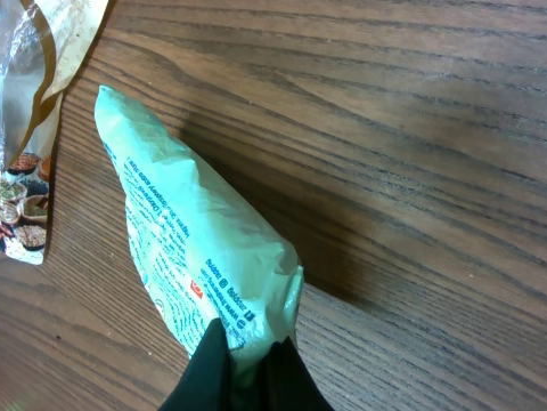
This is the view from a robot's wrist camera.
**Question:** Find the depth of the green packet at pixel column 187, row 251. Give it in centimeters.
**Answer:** The camera is 9.9 centimeters from the green packet at pixel column 187, row 251.

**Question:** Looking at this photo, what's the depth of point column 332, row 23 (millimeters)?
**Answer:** 140 millimeters, roughly.

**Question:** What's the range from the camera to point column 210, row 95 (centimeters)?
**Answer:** 16.6 centimeters, roughly.

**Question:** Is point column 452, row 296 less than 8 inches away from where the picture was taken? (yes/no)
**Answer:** Yes.

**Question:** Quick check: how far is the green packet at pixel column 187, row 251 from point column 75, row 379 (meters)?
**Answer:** The distance is about 0.205 meters.

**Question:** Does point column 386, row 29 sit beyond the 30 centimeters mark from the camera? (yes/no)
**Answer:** No.

